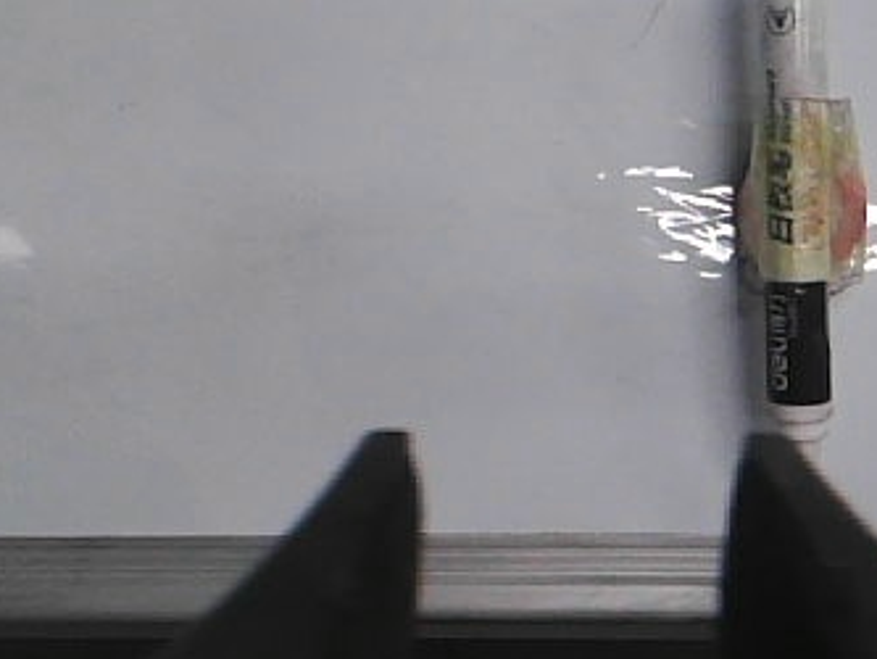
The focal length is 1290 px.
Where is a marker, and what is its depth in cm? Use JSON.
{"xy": [794, 254], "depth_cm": 28.7}
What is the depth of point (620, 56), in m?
0.31
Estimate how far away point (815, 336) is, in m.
0.29
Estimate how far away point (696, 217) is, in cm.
31.3
